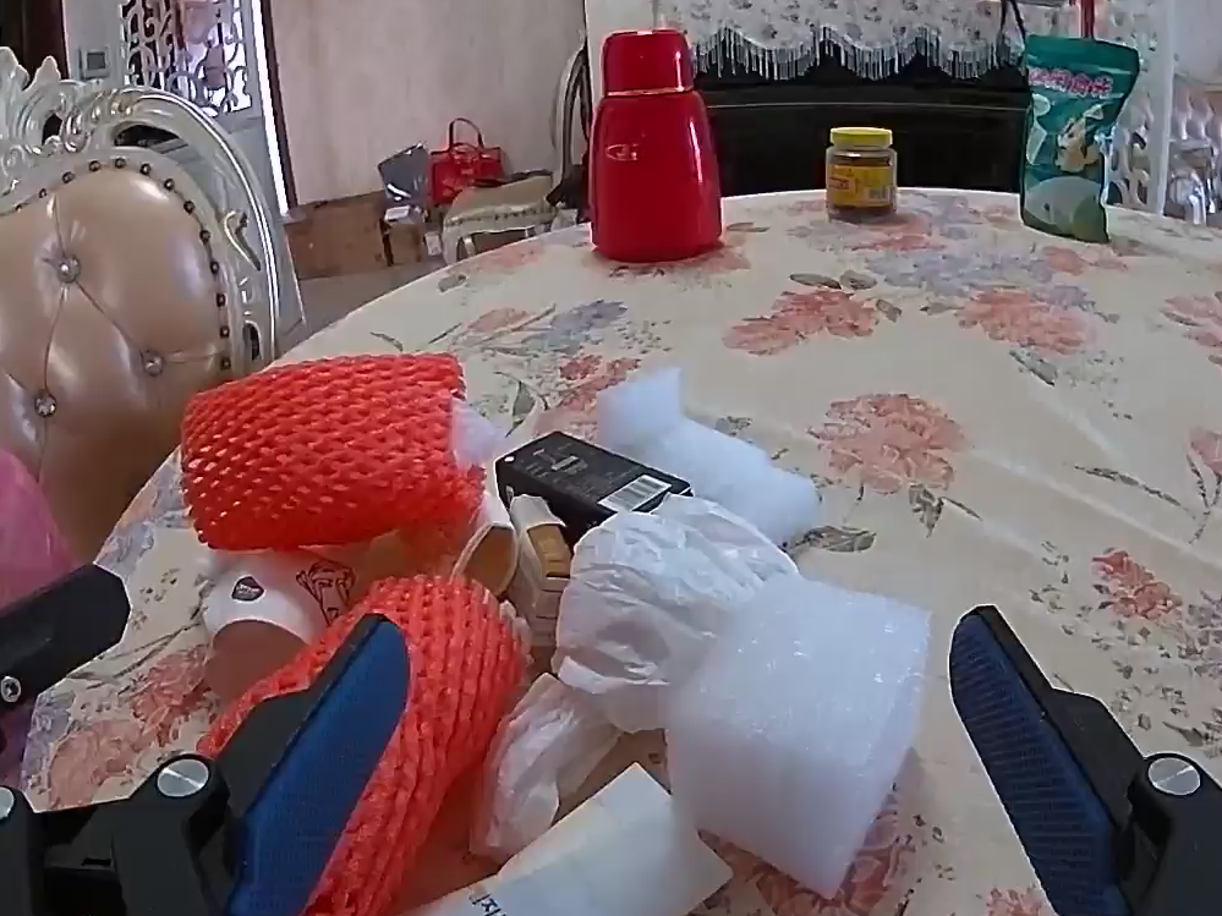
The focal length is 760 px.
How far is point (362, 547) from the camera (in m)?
0.267
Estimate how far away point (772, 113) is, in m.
2.297
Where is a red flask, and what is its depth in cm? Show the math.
Location: (653, 159)
Opposite edges: (590, 149), (713, 143)
Span in pixels = sqrt((713 - 590)**2 + (149 - 143)**2) = 123 px
Actual span ~ 12.5 cm
Distance = focal length * actual span / span in pixels = 760 * 12.5 / 123 = 77.2 cm
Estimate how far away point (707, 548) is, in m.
0.240
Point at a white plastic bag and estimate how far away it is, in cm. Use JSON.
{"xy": [653, 585], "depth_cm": 22.0}
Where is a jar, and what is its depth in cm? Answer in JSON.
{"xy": [858, 154], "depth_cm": 83.7}
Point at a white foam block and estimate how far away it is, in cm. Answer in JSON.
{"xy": [789, 734], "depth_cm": 16.6}
